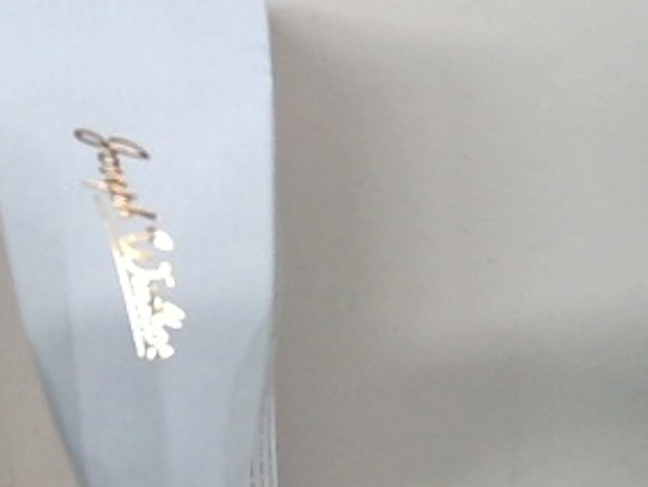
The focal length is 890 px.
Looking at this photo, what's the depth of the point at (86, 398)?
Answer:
It's about 11.1 cm away.
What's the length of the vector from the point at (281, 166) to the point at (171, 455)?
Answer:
Somewhere around 11.5 cm.
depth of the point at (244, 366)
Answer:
About 11.5 cm from the camera.
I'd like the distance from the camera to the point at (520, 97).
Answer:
Close to 22.6 cm.
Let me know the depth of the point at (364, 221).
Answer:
22.0 cm.
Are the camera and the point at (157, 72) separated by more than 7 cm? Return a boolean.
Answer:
true
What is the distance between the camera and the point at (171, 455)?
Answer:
Estimated at 11.2 cm.
